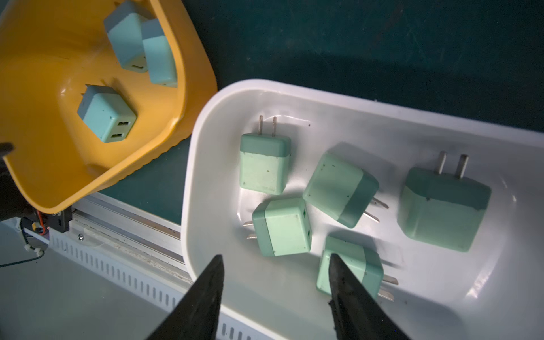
You're looking through the wrist camera. How would you move to aim straight at the white tray @ (473,294)?
A: right by 163 millimeters, then up by 72 millimeters
B: left by 163 millimeters, then up by 72 millimeters
C: right by 163 millimeters, then down by 72 millimeters
D: left by 163 millimeters, then down by 72 millimeters
=> C: right by 163 millimeters, then down by 72 millimeters
The green plug @ (444,201): lateral and vertical shift needed to align the TCP?
A: left by 117 millimeters, then up by 7 millimeters
B: right by 117 millimeters, then up by 7 millimeters
=> B: right by 117 millimeters, then up by 7 millimeters
Relative to my gripper, is the light-blue plug @ (159,57) on the left or the right?
A: right
B: left
=> B: left
In the wrist image, what vertical offset does the light-blue plug @ (159,57) have from the end effector's pointing axis?
A: down by 89 millimeters
B: up by 89 millimeters
=> B: up by 89 millimeters
